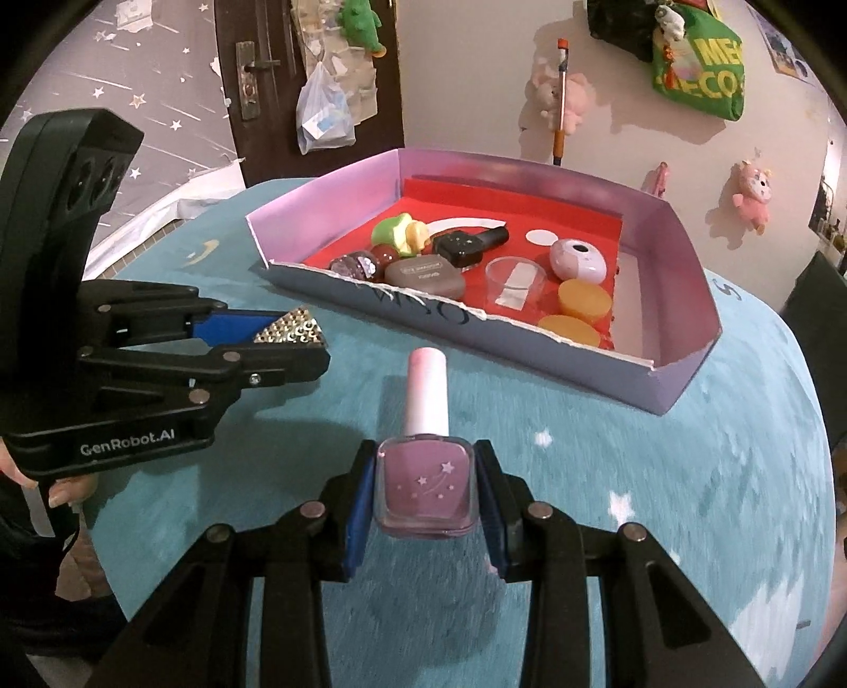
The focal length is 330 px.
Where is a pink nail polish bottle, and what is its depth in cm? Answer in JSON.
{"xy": [424, 493], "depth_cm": 9.7}
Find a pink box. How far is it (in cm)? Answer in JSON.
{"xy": [666, 328], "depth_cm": 18.6}
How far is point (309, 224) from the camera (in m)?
0.267
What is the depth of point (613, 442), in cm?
14.6
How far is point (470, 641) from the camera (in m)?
0.092
